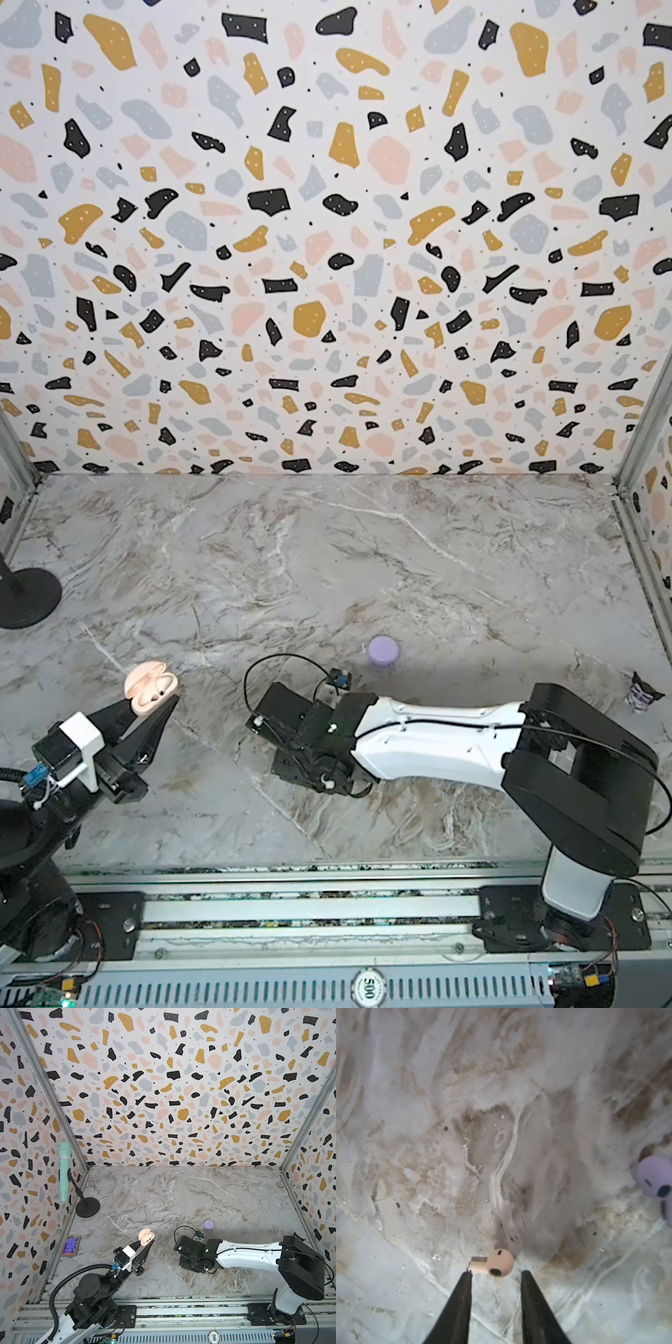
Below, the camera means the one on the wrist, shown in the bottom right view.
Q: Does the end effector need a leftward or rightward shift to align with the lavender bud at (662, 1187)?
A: Right, that's it.
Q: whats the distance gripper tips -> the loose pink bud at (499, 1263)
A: I'd put it at 0.010 meters.
